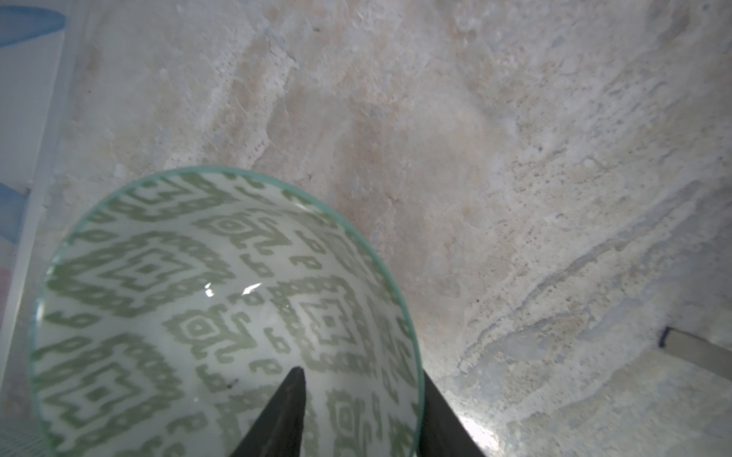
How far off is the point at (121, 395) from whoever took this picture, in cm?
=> About 9.4 centimetres.
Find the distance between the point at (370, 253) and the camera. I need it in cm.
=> It's about 6.9 centimetres away.
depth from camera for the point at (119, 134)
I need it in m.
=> Depth: 0.129 metres.
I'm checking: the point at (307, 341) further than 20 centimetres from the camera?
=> No.
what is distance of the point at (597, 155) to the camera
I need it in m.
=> The point at (597, 155) sits about 0.116 metres away.
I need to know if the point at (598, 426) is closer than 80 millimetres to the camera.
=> No.
